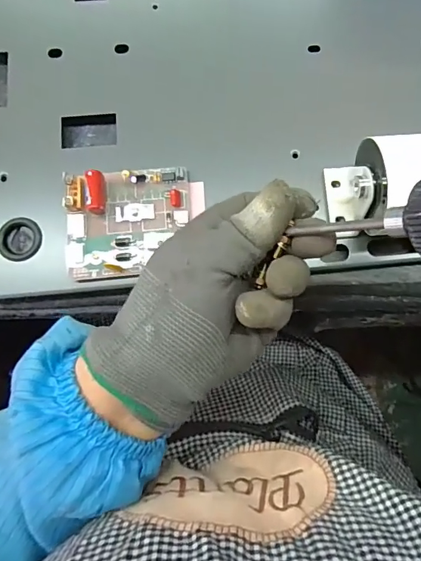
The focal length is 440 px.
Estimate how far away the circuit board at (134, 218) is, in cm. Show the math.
Endpoints: (63, 208), (205, 208)
Physical span ≈ 9.6 cm
Span in the image = 205 − 63 = 142 px
Distance = focal length × physical span / span in the image = 440 × 9.6 / 142 = 29.7 cm
